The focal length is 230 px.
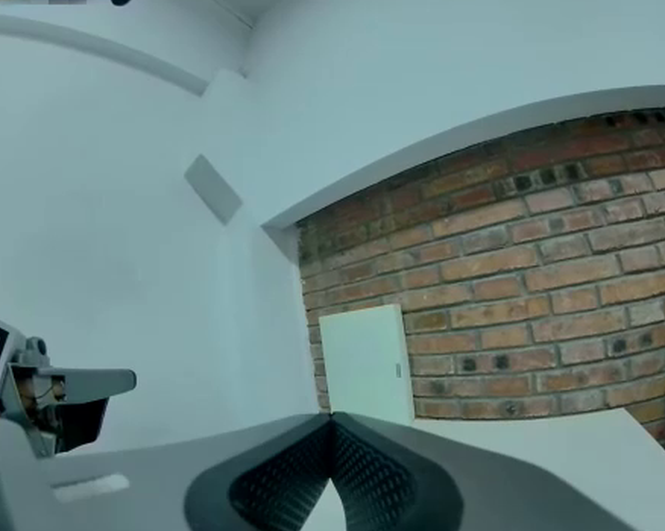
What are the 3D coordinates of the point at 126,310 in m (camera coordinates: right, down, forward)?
(-0.555, 0.101, 0.488)

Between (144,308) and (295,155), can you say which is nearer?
(144,308)

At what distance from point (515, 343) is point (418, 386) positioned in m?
0.266

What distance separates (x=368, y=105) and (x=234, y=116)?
55.7cm

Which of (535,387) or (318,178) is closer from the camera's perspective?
(535,387)

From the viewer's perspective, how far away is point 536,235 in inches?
16.68

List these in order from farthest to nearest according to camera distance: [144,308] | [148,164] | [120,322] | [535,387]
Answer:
[148,164], [144,308], [120,322], [535,387]

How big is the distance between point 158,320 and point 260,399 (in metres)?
0.376

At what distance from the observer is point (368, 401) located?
54.1 centimetres

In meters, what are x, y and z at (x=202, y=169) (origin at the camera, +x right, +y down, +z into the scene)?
(-0.420, -0.326, 0.684)

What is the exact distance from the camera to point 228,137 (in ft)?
2.466

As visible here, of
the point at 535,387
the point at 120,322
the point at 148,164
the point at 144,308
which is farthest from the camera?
the point at 148,164

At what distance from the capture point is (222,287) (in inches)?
28.48

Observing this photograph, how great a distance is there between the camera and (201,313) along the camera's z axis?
643mm

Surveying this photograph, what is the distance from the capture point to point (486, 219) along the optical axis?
1.633 feet

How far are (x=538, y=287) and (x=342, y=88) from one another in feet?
2.400

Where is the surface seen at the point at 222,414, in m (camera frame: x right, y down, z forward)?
(-0.342, 0.447, 0.568)

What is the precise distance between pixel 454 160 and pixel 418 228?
211 millimetres

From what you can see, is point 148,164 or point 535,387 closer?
point 535,387

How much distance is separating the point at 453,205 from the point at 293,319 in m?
0.597

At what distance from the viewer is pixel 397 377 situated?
1.666 feet

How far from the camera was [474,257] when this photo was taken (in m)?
0.504

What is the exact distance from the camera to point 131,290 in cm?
51.2
